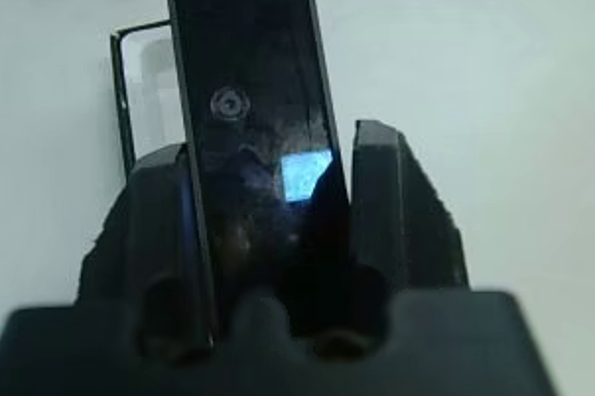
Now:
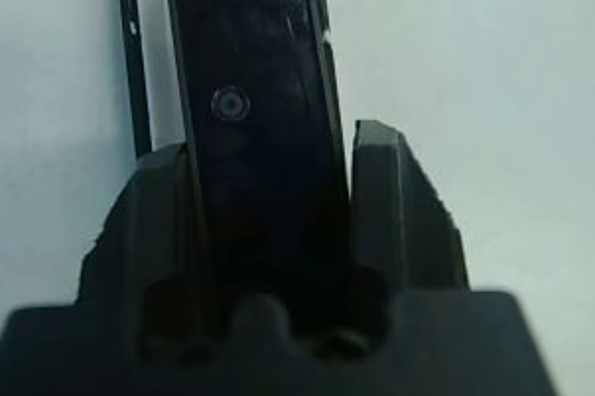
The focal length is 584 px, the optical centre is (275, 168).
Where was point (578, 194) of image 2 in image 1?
[488, 188]
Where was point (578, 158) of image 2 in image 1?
[482, 161]
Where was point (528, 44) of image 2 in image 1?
[425, 88]
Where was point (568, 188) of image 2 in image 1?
[478, 184]
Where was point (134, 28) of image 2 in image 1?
[126, 107]
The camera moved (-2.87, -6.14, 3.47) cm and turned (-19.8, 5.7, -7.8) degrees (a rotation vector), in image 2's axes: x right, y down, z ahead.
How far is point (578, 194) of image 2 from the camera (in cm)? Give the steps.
In image 1: (488, 188)
Lens distortion: small
Corrected for the turn = (488, 188) rotated by (19.8, -5.7, 7.8) degrees = (440, 9)
Disparity in y = 9 - 194 = -185 px
Pixels from centre = 9 - 168 = -159 px
Depth = (focal length * move down - pixels from centre * move ahead) / disparity = (584 * (-6.14) - (-159) * 3.47) / (-185) = (-3585.76 - (-551.73)) / (-185) = -3034.03 / (-185) = 16.4 cm
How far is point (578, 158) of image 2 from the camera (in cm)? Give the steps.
In image 1: (482, 161)
Lens distortion: small
Corrected for the turn = (482, 161) rotated by (19.8, -5.7, 7.8) degrees = (441, -20)
Disparity in y = -20 - 158 = -178 px
Pixels from centre = -20 - 168 = -188 px
Depth = (focal length * move down - pixels from centre * move ahead) / disparity = (584 * (-6.14) - (-188) * 3.47) / (-178) = (-3585.76 - (-652.36)) / (-178) = -2933.4 / (-178) = 16.5 cm
